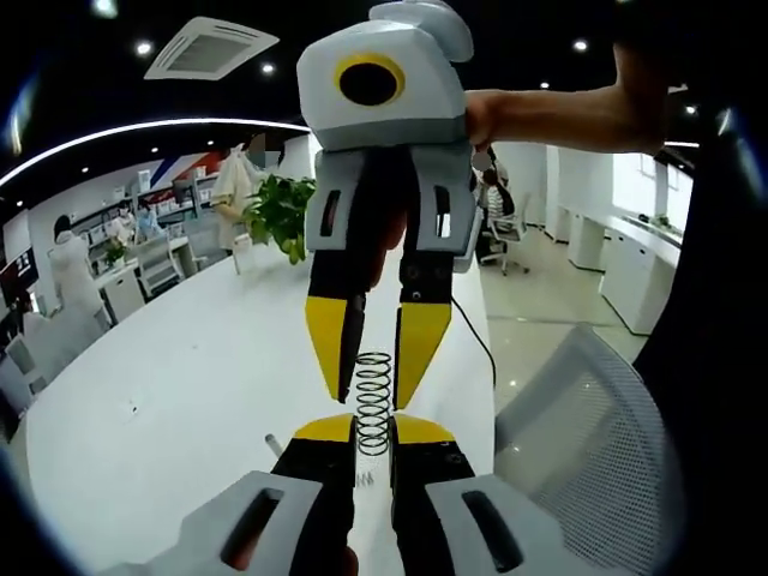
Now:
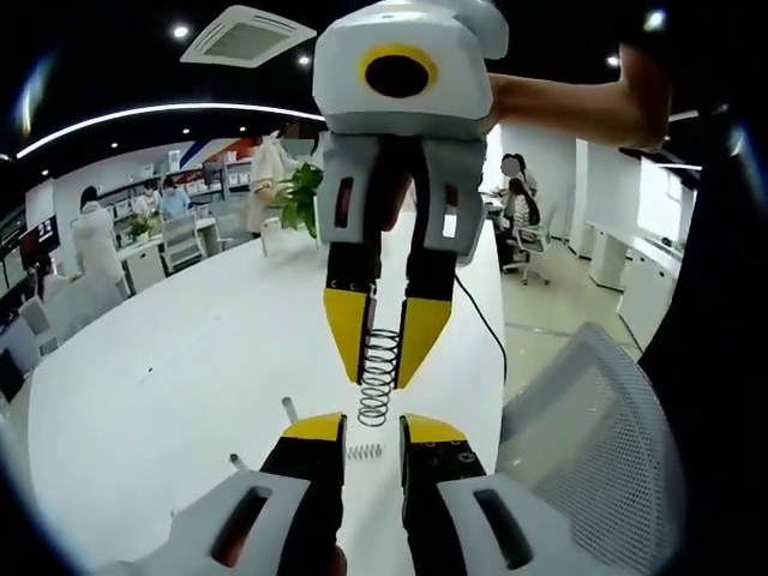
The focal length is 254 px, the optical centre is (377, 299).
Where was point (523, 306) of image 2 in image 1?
[505, 297]
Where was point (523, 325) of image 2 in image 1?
[506, 316]
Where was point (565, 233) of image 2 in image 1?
[541, 219]
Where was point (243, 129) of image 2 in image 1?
[210, 142]
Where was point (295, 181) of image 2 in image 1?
[262, 195]
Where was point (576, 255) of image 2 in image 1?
[553, 239]
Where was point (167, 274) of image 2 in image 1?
[146, 299]
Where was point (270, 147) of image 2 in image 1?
[235, 160]
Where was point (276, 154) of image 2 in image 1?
[241, 167]
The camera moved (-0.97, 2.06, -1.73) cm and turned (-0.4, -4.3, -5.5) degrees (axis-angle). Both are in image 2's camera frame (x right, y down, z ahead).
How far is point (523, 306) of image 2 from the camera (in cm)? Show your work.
Same point in image 1: (505, 297)
Lens distortion: too large to triangulate
Estimated depth ≈ 211.0 cm
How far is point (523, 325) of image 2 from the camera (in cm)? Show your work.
Same point in image 1: (506, 316)
Lens distortion: too large to triangulate
Estimated depth ≈ 183.7 cm
